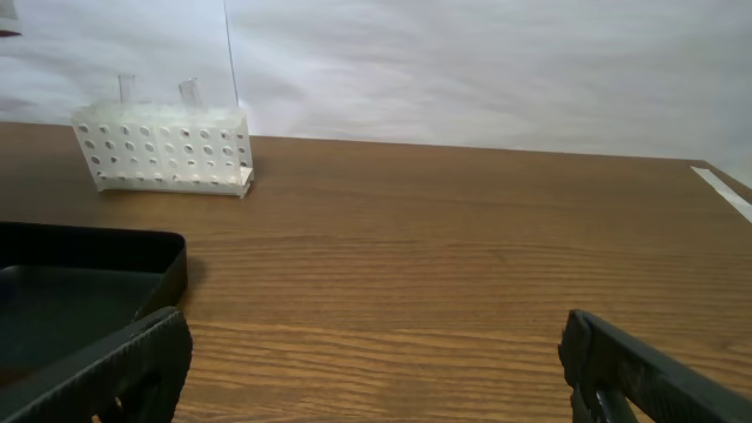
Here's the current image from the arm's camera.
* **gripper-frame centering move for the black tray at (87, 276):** 10.1 inches left, then 5.3 inches down.
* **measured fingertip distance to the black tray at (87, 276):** 13.7 inches.
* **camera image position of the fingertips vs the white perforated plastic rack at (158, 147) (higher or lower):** Lower.
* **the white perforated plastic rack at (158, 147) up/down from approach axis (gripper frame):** 2.5 inches down.
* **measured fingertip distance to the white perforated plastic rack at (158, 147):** 16.9 inches.
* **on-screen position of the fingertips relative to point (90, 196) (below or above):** Below.
